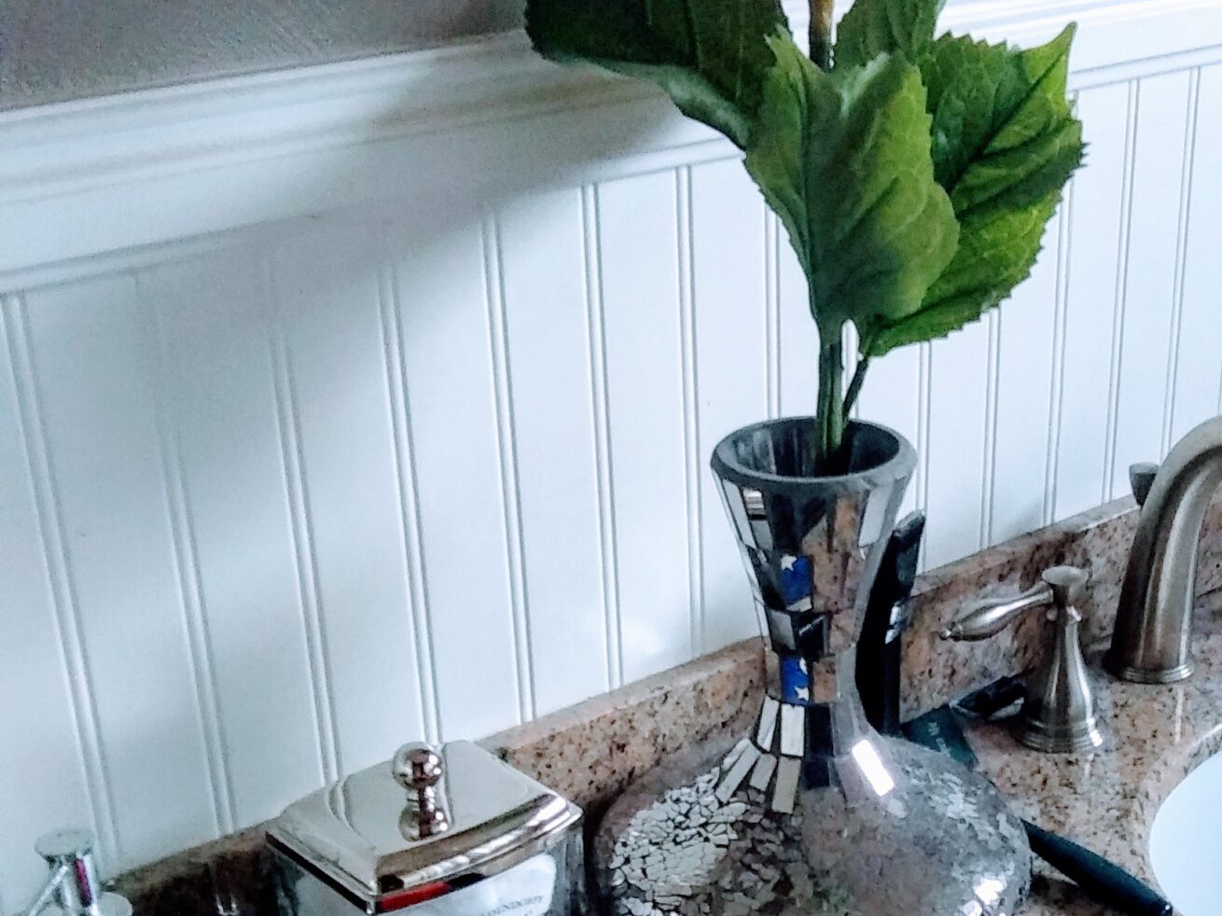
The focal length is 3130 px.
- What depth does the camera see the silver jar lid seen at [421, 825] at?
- 1.26 metres
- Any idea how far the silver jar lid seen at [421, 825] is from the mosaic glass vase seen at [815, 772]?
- 0.19 metres
